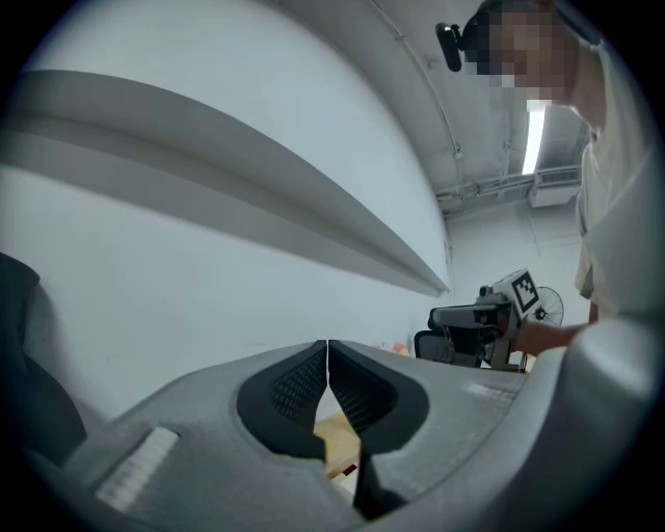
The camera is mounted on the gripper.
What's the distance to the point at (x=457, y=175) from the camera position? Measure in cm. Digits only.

180.3

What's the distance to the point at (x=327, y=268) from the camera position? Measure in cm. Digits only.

54.4

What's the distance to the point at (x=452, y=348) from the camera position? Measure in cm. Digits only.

20.2

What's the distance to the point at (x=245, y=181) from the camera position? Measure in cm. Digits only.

36.5

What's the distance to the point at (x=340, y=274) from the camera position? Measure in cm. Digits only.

58.3

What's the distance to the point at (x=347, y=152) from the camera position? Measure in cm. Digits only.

42.2

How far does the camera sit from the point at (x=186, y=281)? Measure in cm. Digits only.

26.0

